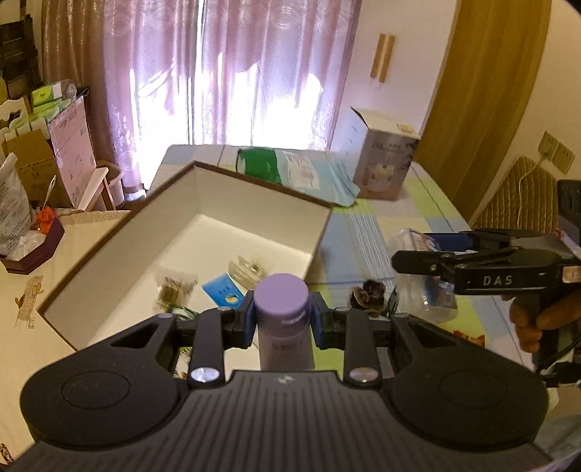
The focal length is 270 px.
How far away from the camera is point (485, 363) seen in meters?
0.05

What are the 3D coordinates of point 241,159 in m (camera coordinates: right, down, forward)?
(-0.094, -0.155, 0.563)

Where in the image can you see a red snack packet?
[474, 339]

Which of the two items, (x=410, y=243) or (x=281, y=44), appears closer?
(x=410, y=243)

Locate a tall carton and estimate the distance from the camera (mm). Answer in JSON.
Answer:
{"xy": [385, 160], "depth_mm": 553}

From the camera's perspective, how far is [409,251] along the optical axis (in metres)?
0.19

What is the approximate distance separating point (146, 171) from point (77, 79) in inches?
32.61

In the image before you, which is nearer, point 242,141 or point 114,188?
point 114,188

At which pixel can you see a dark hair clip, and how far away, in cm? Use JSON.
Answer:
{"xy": [367, 294], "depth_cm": 38.9}

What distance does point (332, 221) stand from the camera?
55.2 centimetres

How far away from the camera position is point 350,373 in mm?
61

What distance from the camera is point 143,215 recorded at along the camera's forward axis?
0.35 m

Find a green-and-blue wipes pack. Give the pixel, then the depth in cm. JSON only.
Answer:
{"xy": [298, 174], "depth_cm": 57.8}

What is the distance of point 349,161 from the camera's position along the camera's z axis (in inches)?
23.61

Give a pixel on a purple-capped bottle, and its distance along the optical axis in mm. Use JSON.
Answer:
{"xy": [281, 309], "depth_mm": 117}

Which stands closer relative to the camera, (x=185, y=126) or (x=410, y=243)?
(x=410, y=243)

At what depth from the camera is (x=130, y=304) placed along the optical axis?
34.7 centimetres

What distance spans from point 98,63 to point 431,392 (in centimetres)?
179.4

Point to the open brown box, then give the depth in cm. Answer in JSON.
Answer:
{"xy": [203, 232], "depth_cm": 47.7}

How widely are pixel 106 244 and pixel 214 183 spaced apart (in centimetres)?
21.6

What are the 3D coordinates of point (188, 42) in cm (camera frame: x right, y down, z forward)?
(-51.0, -100.0, 110.9)

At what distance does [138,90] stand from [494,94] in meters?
1.72

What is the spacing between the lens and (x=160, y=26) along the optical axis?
101.6cm
